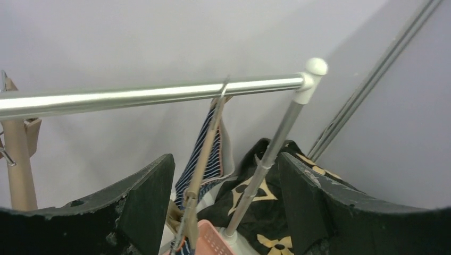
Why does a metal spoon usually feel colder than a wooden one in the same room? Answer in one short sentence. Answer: Metal conducts heat away from your hand faster than wood does.
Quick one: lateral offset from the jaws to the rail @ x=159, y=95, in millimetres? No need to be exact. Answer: left by 60
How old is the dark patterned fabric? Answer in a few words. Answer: Can't tell from the photo
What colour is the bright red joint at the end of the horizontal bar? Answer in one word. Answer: White
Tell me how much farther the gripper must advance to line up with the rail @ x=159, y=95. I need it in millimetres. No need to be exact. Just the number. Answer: 74
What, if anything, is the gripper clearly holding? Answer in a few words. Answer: Nothing that can be clearly seen
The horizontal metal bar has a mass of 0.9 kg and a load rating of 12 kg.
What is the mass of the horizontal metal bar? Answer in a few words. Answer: 0.9 kg
